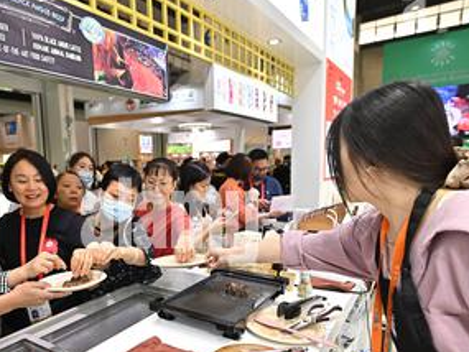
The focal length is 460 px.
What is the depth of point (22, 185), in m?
1.453
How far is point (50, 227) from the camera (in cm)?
150.4
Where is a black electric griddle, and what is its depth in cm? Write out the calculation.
Pixel: (221, 301)
Endpoints: (153, 310), (283, 290)
Span in pixels = √((283 - 153)² + (310 - 290)²) = 132 px
Real span ≈ 32.7 cm
Distance = focal length · real span / span in pixels = 460 · 32.7 / 132 = 114.0 cm
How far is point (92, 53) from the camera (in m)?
1.542
